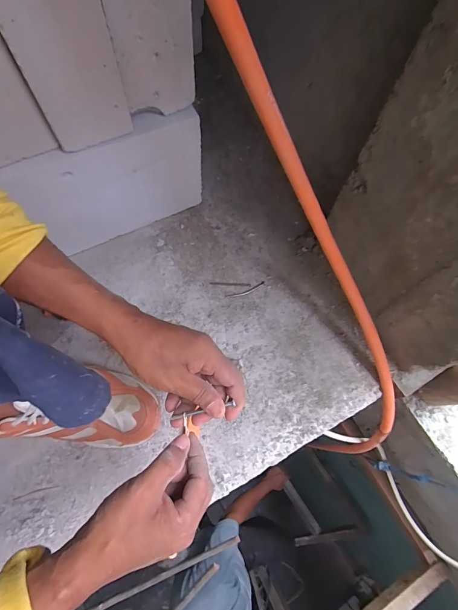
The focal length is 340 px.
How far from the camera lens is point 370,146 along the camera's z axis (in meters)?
0.425

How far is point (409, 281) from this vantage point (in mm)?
462

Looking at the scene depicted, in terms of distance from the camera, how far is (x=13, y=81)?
36.3 centimetres

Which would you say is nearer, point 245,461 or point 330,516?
point 245,461

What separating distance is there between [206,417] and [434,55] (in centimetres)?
41.2

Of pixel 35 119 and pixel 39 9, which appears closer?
pixel 39 9

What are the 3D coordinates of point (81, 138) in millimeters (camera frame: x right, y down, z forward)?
(-192, -216, 436)

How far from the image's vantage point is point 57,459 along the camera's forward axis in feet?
1.645

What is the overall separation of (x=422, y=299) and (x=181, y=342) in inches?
13.19

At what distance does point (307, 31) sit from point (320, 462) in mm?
1367

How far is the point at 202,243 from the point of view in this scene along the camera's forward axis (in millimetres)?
640

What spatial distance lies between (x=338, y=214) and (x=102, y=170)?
0.371m

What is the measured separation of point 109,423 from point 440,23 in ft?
1.870

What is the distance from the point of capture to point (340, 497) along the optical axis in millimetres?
1338

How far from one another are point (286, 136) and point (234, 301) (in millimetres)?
328

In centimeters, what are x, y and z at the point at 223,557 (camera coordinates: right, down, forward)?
(-2.0, 88.9, 118.2)

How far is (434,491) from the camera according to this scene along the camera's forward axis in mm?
764

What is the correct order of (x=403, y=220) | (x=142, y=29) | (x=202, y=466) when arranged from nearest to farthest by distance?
(x=202, y=466), (x=142, y=29), (x=403, y=220)

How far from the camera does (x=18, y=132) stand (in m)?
0.410

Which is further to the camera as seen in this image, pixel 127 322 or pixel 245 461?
pixel 245 461

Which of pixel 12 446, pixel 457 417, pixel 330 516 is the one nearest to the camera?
pixel 12 446

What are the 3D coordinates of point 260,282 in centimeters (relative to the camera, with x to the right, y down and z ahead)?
(5.7, -4.1, 62.0)

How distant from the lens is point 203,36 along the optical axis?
2.540ft
